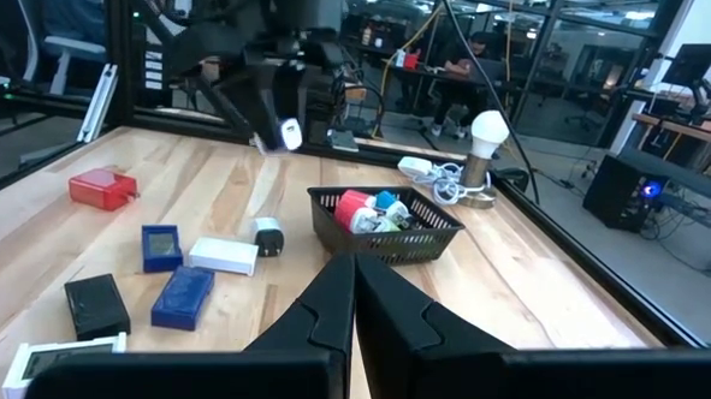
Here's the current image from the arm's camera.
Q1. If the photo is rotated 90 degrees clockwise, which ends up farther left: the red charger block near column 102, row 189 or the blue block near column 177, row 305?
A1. The blue block.

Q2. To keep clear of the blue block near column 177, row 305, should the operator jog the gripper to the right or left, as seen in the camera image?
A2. Right.

